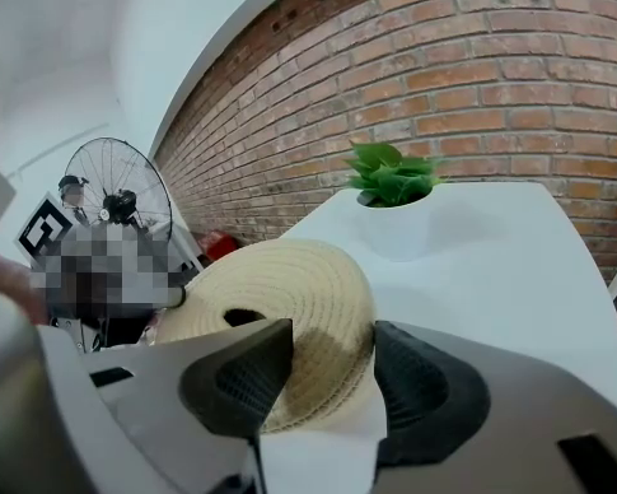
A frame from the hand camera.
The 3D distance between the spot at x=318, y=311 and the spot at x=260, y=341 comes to 40 mm.
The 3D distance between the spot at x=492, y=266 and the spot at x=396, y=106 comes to 461 mm.
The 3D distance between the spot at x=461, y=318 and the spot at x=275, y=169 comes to 840 mm.
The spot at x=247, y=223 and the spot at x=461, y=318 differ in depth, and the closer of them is the spot at x=461, y=318.
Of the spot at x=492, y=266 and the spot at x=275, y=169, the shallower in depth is the spot at x=492, y=266.
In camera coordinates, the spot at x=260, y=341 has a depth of 78 mm.
